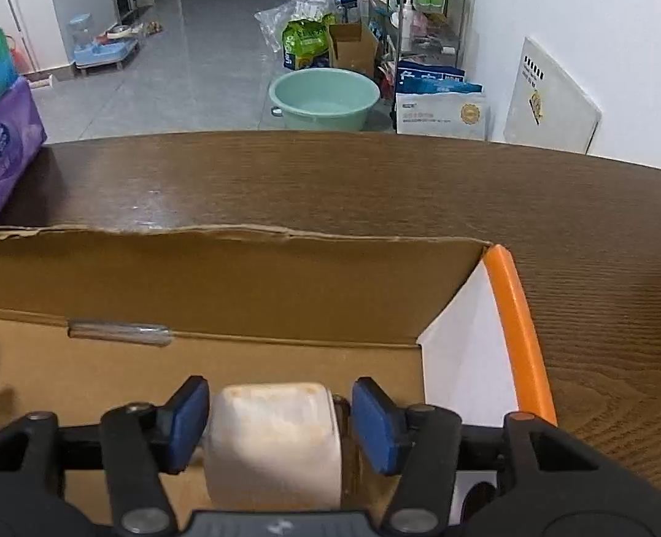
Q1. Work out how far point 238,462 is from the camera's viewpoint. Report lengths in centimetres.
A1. 12.1 centimetres.

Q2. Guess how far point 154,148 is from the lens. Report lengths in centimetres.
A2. 31.8 centimetres.

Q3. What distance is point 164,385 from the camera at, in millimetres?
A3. 189 millimetres.

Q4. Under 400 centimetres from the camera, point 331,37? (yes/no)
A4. Yes.

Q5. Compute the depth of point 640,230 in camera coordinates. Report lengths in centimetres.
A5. 28.0 centimetres.

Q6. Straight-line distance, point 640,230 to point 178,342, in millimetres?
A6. 317 millimetres.

